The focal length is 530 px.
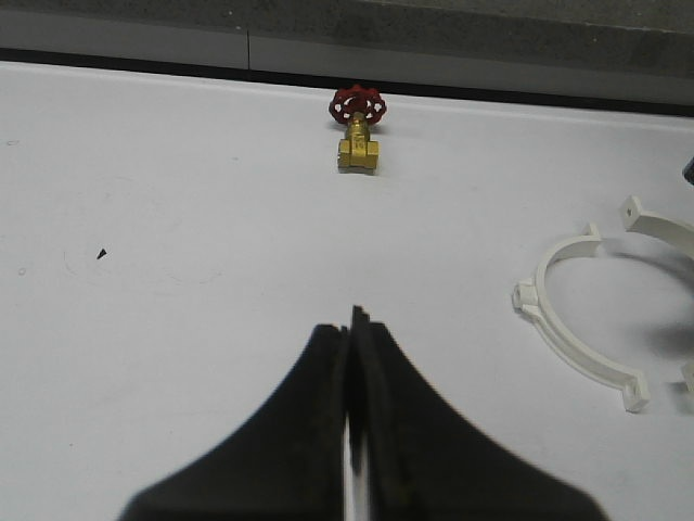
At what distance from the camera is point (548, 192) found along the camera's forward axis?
47.7 cm

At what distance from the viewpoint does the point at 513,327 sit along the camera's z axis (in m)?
0.379

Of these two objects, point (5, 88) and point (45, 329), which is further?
point (5, 88)

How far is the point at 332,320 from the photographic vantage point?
14.43 inches

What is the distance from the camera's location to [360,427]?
3.70 inches

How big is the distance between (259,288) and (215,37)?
0.871 ft

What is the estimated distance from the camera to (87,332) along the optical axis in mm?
341

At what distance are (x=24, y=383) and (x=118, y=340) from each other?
0.181 ft

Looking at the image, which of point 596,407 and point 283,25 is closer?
point 596,407

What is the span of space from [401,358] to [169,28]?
18.98 inches

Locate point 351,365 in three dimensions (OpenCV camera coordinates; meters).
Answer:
(0.001, 0.027, 0.111)

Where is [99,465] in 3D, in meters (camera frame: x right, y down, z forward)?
(-0.135, 0.124, 0.290)

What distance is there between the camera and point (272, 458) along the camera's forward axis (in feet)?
0.221

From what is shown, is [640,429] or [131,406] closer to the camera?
[131,406]

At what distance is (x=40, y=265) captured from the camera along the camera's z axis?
0.369 metres

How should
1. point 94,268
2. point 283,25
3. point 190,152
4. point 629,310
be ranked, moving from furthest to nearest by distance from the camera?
point 283,25 > point 190,152 > point 629,310 > point 94,268

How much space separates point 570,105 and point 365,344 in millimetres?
542

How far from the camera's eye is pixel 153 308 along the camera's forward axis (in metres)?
0.357

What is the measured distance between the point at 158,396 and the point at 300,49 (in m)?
0.346

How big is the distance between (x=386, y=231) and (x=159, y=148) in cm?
20.8

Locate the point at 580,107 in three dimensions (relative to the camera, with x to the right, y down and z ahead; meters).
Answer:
(0.248, -0.137, 0.571)

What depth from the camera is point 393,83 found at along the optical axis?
552 millimetres

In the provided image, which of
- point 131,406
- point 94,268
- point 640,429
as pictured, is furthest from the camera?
point 94,268
